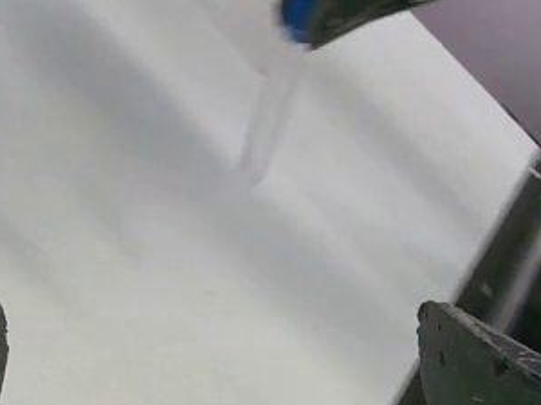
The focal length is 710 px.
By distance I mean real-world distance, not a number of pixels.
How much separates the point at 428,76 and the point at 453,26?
0.15 metres

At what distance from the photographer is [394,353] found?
0.48m

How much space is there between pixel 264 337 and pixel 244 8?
290 mm

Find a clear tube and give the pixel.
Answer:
[269,123]

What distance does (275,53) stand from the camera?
0.58 metres

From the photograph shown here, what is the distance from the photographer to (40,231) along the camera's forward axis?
386 mm

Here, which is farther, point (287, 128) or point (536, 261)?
point (536, 261)

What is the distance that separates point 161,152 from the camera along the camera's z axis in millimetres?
464

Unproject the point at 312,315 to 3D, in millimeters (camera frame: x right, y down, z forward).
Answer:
(27, 75, 463)

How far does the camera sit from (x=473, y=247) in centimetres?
59.6

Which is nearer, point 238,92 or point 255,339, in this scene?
point 255,339

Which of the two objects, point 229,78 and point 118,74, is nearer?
point 118,74

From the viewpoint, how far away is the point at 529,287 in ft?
1.95

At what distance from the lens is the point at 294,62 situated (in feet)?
1.93

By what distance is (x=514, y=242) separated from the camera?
2.093 ft

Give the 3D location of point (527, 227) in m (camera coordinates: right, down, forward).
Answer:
(0.234, 0.024, 0.661)

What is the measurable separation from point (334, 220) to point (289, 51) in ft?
0.53

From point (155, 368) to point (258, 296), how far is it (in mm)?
91
